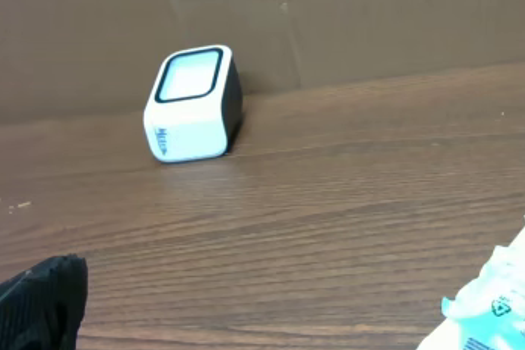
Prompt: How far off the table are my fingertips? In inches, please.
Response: 7.3in

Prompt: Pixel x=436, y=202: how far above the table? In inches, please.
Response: 0.0in

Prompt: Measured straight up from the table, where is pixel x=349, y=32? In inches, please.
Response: 2.6in

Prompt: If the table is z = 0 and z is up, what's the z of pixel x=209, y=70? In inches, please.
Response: 3.0in

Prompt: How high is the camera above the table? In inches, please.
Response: 10.1in

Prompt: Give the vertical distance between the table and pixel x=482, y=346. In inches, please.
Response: 1.5in

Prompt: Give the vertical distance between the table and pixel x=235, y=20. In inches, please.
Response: 4.0in

